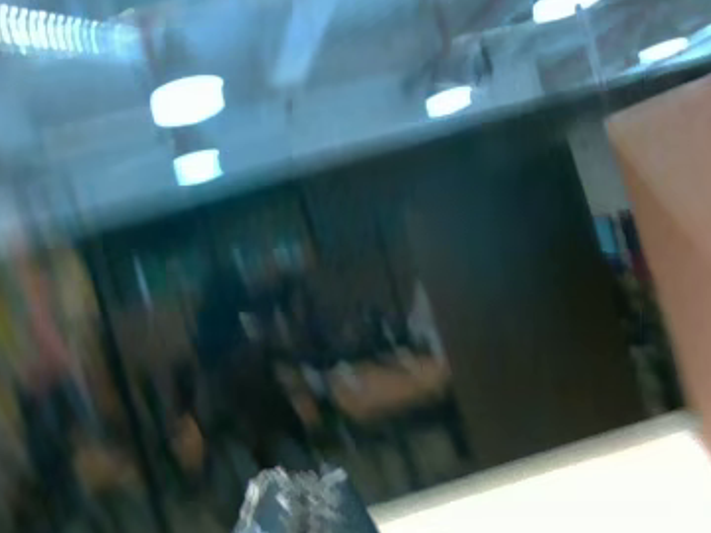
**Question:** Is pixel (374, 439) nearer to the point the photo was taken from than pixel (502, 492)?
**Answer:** No

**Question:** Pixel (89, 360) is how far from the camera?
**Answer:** 2.24m

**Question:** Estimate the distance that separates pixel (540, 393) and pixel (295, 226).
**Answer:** 1.03m

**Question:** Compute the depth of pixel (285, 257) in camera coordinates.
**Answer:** 2.34m

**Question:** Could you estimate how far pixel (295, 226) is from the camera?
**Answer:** 2.34m

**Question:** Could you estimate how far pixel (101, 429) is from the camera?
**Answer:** 2.25m

